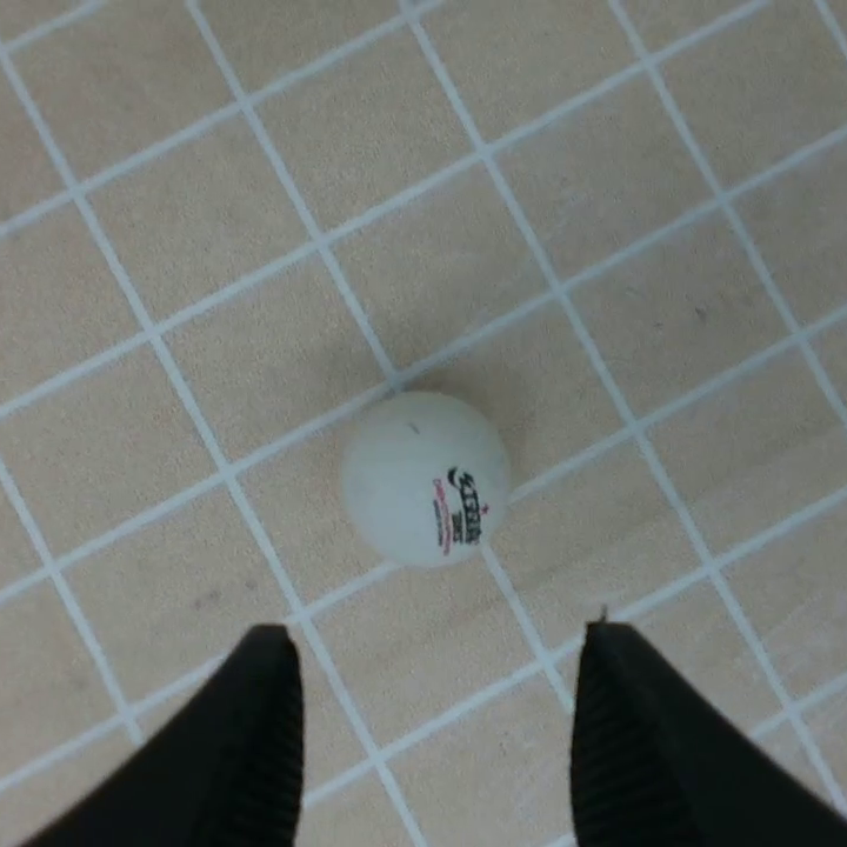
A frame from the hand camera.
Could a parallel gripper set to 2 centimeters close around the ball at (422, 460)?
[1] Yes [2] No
[2]
